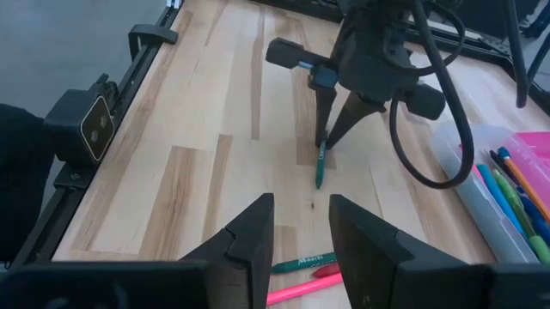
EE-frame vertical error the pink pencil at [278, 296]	down by 4.6 inches
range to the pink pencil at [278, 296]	8.3 inches
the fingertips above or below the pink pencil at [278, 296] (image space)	above
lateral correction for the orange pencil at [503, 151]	right
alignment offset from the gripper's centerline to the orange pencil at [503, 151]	right by 12.2 inches, down by 2.9 inches
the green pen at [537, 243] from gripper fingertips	12.5 inches
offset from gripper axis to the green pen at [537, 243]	right by 10.1 inches, down by 5.0 inches
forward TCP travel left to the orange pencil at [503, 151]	10.7 inches
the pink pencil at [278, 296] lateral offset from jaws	left by 0.4 inches
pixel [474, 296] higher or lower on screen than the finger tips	lower
